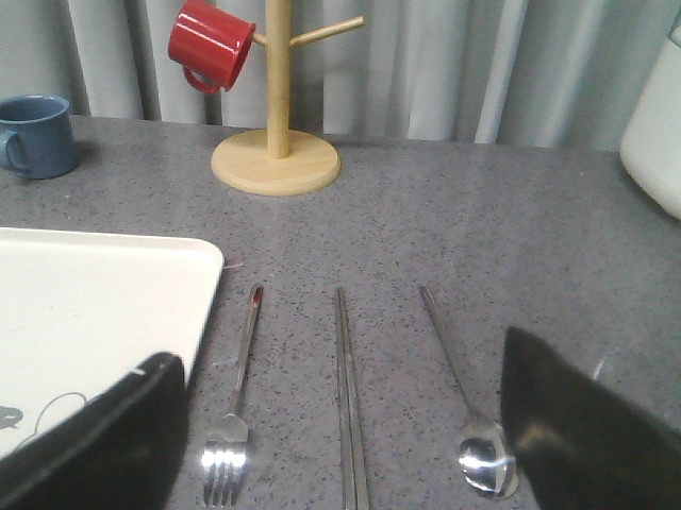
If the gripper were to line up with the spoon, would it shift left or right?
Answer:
Pretty sure it's right.
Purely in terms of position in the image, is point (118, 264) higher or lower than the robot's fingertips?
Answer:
Point (118, 264) is higher in the image.
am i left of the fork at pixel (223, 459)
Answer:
No.
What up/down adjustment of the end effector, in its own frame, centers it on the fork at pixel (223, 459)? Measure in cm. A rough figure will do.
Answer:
You'd move 16 cm down.
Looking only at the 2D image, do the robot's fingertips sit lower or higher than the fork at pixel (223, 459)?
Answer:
In the 2D image, the robot's fingertips appear higher than the fork at pixel (223, 459).
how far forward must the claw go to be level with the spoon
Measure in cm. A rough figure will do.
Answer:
Approx. 16 cm.
